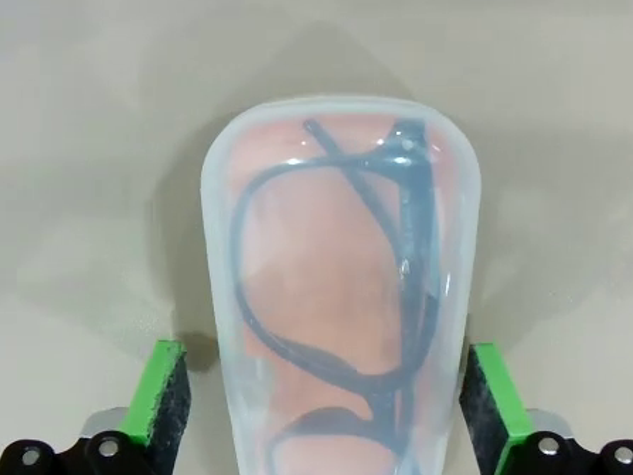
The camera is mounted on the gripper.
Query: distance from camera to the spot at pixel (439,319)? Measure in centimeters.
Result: Roughly 13.1 centimeters from the viewpoint.
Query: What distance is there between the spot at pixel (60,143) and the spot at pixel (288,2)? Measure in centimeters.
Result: I get 7.4 centimeters.
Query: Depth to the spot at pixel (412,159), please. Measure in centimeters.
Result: Approximately 12.0 centimeters.
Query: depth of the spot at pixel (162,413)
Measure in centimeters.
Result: Around 11.2 centimeters.
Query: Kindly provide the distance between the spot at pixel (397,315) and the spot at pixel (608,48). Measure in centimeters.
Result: That's roughly 9.5 centimeters.
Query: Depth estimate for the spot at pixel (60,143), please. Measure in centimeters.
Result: About 13.1 centimeters.
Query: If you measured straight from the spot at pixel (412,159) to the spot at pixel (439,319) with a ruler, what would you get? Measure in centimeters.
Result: I'd say 4.3 centimeters.
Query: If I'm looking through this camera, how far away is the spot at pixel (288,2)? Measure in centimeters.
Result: Maybe 11.8 centimeters.
